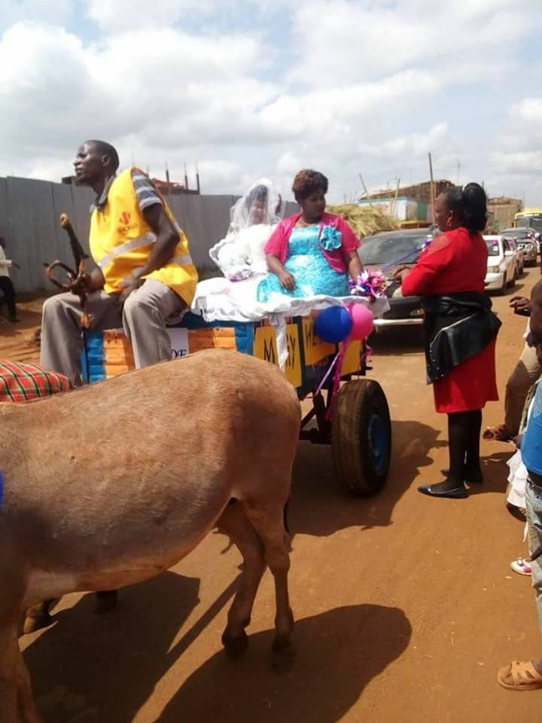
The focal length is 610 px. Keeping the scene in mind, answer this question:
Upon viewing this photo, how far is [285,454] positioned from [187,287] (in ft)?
4.71

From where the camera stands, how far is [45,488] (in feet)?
7.03

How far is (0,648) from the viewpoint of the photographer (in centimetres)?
207

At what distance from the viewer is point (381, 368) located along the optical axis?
30.8ft

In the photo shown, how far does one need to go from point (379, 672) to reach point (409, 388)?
18.0ft

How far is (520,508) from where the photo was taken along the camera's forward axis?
4.18m

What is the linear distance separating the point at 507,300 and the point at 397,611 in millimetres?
14455

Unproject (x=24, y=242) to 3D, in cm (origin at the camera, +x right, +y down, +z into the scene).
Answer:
(-580, -281, 1436)

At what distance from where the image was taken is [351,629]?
321cm

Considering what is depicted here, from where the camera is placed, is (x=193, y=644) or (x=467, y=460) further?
(x=467, y=460)

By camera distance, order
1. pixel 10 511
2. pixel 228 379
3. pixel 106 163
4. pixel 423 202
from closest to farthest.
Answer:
pixel 10 511, pixel 228 379, pixel 106 163, pixel 423 202

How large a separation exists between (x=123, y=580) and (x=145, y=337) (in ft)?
5.32

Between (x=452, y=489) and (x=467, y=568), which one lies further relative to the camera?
(x=452, y=489)

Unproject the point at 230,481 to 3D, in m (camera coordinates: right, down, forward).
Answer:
(-0.17, 0.51, 2.58)

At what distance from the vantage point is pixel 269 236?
5766 millimetres

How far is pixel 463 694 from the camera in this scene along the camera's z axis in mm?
2727

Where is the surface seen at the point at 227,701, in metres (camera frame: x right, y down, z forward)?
(-0.20, 1.54, 2.76)

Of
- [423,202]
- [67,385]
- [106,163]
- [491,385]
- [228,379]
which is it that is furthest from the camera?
[423,202]

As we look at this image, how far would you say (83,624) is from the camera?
3.39m

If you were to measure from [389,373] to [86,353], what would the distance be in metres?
5.77

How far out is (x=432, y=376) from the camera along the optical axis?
4609 mm

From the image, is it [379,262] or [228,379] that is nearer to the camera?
[228,379]

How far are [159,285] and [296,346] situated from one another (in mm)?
1139
